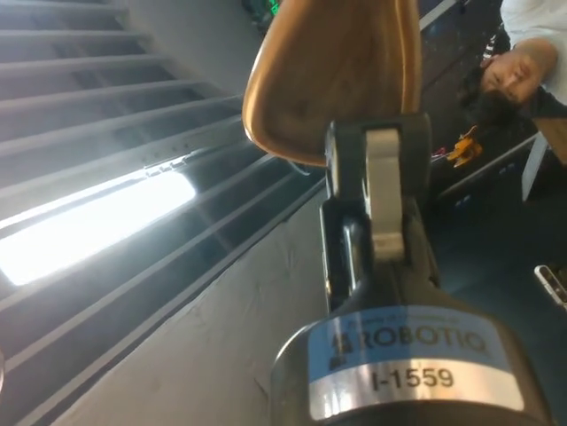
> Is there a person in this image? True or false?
true
